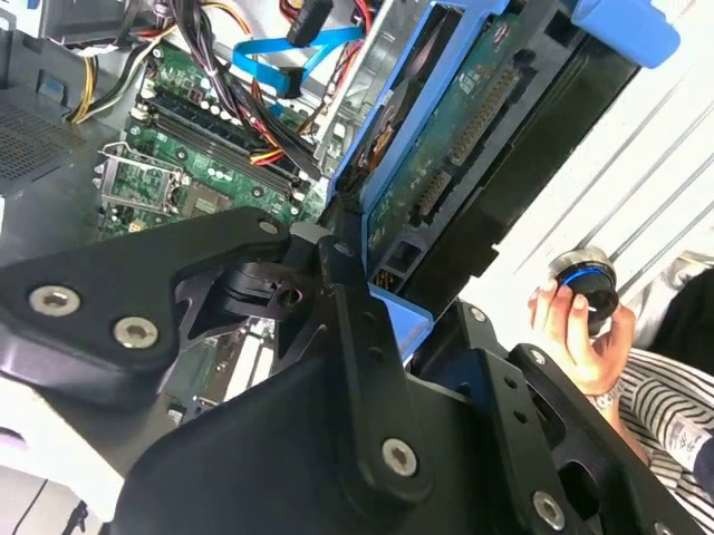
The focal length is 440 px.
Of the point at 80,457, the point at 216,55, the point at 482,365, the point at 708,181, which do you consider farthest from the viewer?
the point at 708,181

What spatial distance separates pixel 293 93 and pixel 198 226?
13.7 centimetres

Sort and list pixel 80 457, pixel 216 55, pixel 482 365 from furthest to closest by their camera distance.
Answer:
pixel 216 55 → pixel 482 365 → pixel 80 457

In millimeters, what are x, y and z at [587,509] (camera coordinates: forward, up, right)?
(87, -49, 46)

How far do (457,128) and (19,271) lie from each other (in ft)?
0.301

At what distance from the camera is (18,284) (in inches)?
2.44

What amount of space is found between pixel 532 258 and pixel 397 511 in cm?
45.2

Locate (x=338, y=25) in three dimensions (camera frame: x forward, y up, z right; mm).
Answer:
(352, 192, -13)

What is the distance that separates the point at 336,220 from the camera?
13.7 centimetres

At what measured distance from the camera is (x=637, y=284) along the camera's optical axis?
0.481 meters

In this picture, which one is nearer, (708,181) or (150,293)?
(150,293)

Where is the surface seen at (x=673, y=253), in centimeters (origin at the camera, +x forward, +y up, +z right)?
(45.8, 1.3, 33.3)

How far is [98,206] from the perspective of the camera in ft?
1.417

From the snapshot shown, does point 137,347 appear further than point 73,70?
No

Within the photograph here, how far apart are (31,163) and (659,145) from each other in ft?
1.703

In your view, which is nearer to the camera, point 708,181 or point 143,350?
point 143,350

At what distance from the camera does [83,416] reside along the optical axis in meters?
0.061

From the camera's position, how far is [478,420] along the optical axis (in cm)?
8.5

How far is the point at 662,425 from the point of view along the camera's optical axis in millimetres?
595

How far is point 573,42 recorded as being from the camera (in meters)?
0.092

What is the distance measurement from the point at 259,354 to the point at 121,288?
1.447ft

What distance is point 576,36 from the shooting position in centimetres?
9.2

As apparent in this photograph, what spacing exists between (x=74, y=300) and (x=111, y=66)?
1.275ft
